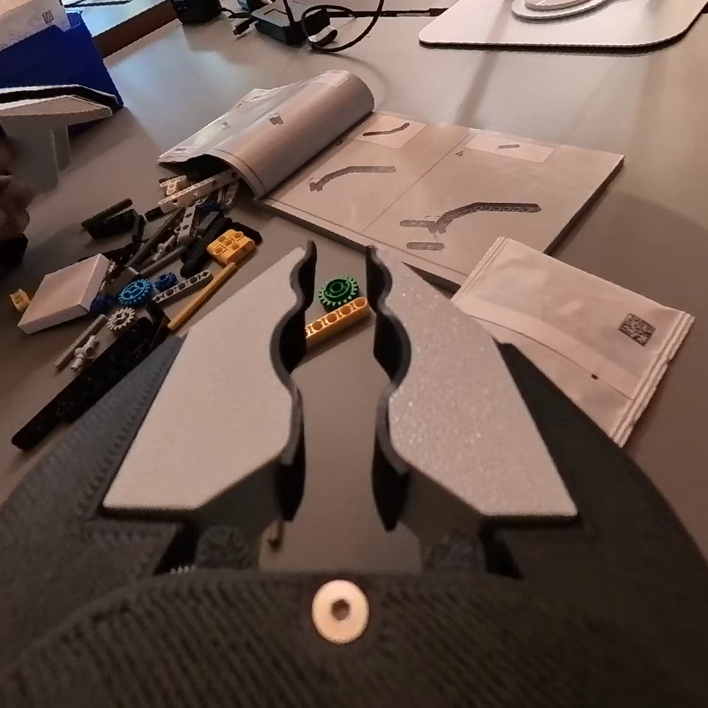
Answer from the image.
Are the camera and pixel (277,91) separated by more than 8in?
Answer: yes
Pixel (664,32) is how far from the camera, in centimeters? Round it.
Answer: 31cm
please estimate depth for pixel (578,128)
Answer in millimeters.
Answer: 279mm
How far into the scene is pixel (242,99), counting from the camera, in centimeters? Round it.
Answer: 43cm
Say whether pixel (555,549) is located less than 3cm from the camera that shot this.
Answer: no
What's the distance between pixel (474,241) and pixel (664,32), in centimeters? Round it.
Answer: 25cm
